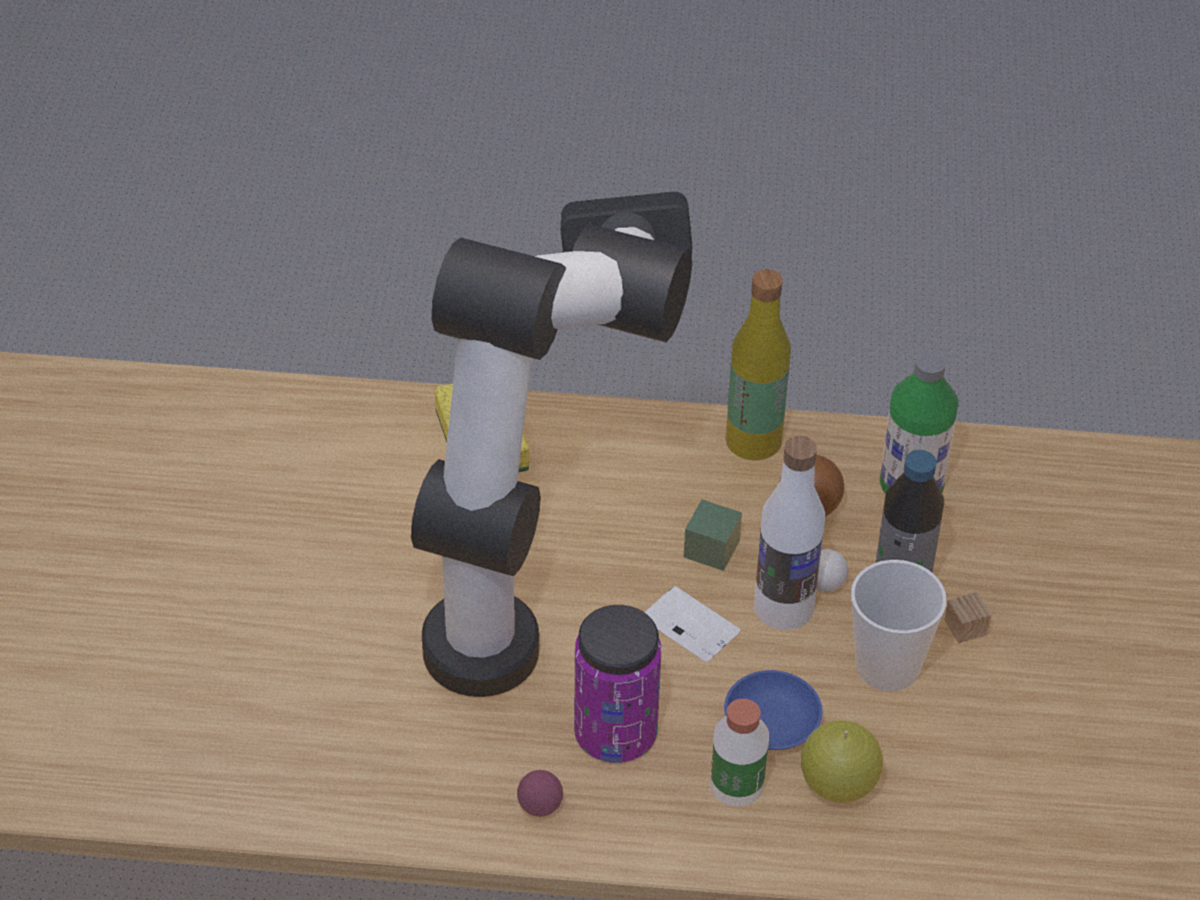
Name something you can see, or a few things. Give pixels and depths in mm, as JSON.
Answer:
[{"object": "block", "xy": [967, 617], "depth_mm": 2420}]

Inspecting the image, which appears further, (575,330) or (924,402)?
(575,330)

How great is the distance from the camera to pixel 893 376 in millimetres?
3568

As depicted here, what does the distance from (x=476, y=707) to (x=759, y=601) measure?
299mm

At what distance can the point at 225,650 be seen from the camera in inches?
95.27

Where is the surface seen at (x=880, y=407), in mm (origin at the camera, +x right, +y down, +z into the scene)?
(398, -60, 3525)

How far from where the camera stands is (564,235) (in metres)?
2.374

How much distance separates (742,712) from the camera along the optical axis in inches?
88.08

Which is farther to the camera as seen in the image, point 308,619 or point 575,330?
point 575,330

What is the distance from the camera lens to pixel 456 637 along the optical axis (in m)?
2.364

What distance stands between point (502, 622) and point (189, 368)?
546mm

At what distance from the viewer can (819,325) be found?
3638 millimetres

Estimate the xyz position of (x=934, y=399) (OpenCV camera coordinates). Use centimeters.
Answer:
(33.2, -5.0, 246.5)

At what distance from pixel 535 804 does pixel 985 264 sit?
1.711m

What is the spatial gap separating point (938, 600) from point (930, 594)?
16mm

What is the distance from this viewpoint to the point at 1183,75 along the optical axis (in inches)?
159.45

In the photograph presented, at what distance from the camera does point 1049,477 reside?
259.1 cm

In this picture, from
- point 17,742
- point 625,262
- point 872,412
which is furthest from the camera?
point 872,412
